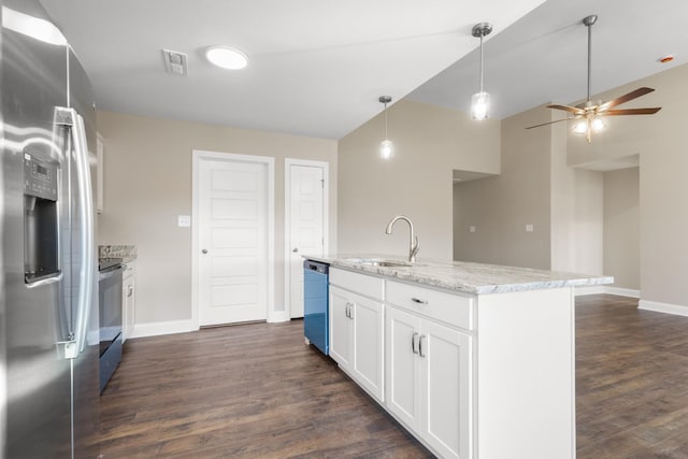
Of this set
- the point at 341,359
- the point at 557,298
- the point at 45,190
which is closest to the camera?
the point at 45,190

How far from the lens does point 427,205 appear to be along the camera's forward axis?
541cm

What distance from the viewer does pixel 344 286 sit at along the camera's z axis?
248cm

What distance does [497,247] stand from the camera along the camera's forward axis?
6.47 meters

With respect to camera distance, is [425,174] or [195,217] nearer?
[195,217]

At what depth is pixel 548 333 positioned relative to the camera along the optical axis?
145 cm

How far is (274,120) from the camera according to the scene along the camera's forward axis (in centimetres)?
372

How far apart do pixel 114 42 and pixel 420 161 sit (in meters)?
4.24

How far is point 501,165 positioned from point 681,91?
248 cm

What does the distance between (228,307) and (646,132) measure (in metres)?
6.27

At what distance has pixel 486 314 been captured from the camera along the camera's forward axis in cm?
132

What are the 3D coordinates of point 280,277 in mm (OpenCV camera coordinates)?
(-817, 618, 4191)

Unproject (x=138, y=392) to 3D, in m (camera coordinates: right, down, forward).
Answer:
(-1.44, 1.14, 2.29)

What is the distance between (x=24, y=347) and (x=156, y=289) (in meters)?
3.10

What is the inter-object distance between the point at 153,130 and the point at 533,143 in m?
5.84

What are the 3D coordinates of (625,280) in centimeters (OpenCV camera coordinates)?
(500, 90, 584)

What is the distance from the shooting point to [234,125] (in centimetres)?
388

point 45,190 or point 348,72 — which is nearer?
point 45,190

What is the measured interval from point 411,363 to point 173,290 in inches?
119

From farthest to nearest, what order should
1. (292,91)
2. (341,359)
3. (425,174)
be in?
(425,174) → (292,91) → (341,359)

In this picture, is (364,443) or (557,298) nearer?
(557,298)

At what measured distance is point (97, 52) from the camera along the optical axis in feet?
7.54

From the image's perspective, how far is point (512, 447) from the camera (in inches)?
53.7
